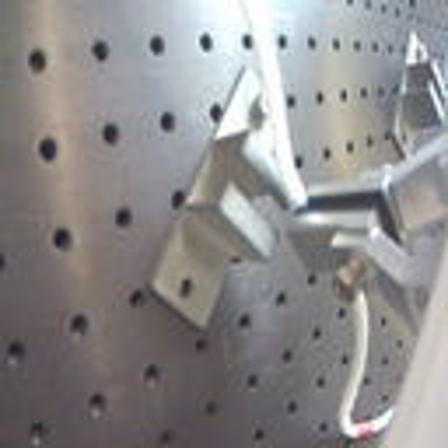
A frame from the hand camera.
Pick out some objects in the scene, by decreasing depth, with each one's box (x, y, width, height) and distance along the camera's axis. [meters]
metal bracket: [392, 32, 56, 126]; 0.249 m
metal bracket: [150, 70, 137, 259]; 0.143 m

